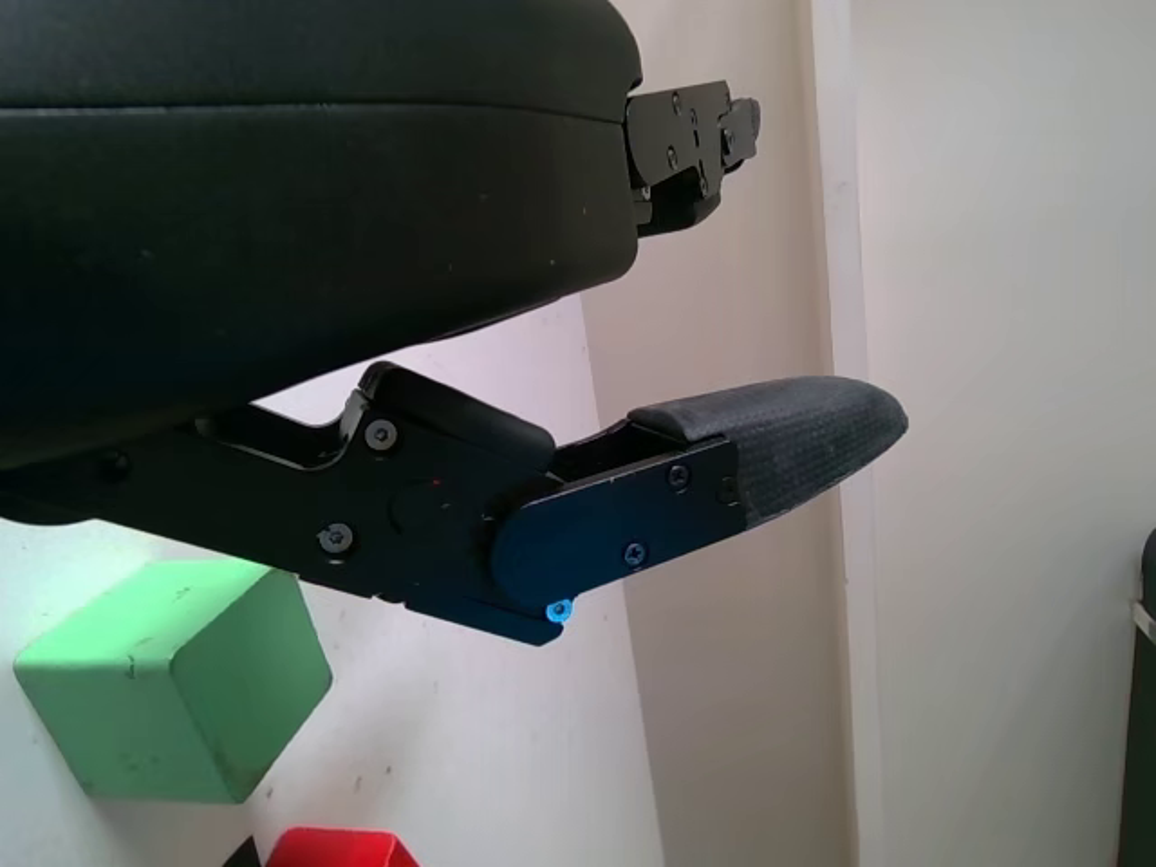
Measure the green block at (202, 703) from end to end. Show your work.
Real size ≈ 6.8 cm
Endpoints: (119, 581), (257, 785)
Size in the image = √((257 − 119)² + (785 − 581)²) = 246 px
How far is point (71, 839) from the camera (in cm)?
17.7
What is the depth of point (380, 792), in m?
0.309
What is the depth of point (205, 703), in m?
0.164
